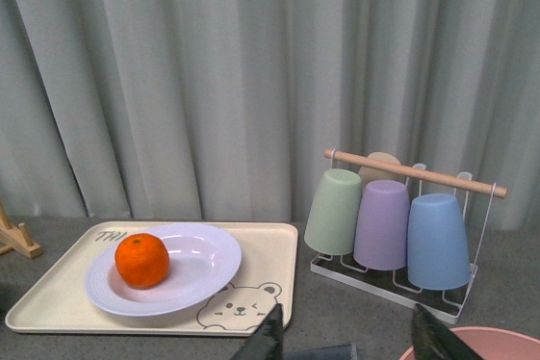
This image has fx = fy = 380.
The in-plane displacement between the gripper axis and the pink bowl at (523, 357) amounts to 0.196 m to the right and 0.220 m down.
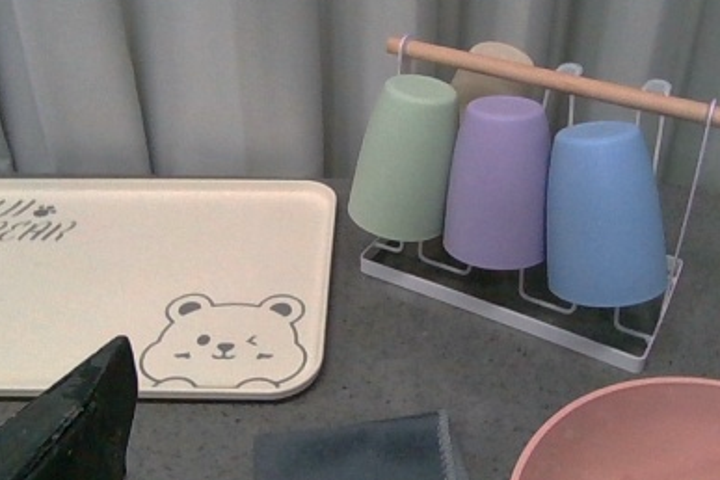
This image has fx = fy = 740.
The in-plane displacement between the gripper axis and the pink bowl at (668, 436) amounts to 0.147 m to the right and 0.230 m down.
